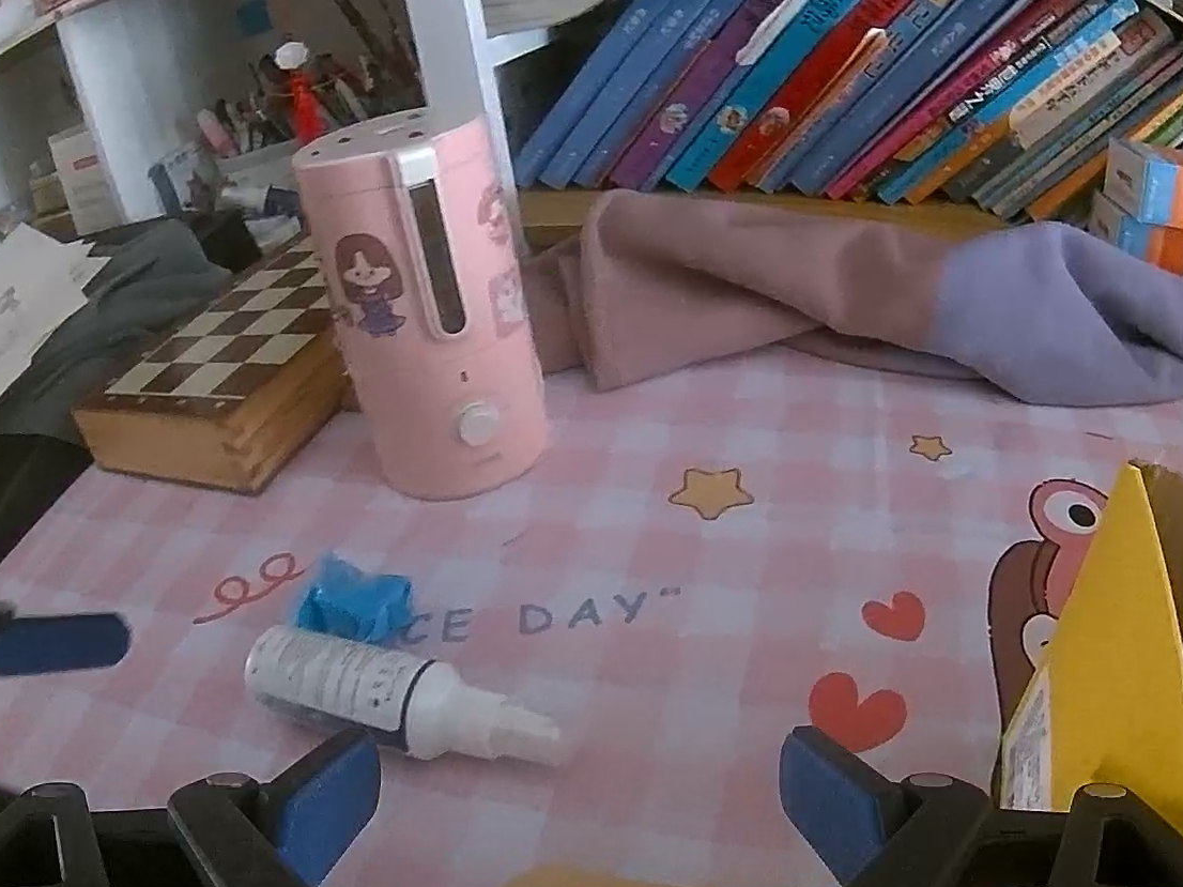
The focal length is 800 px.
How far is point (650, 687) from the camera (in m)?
0.277
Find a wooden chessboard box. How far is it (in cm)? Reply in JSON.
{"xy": [229, 384], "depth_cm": 38.1}
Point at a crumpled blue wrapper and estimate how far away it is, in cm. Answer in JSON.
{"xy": [352, 603], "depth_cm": 29.1}
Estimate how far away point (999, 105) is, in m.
0.402
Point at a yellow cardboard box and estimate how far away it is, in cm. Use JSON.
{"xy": [1170, 652], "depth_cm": 11.6}
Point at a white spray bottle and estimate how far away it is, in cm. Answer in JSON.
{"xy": [389, 694], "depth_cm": 24.8}
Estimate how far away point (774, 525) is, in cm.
32.7
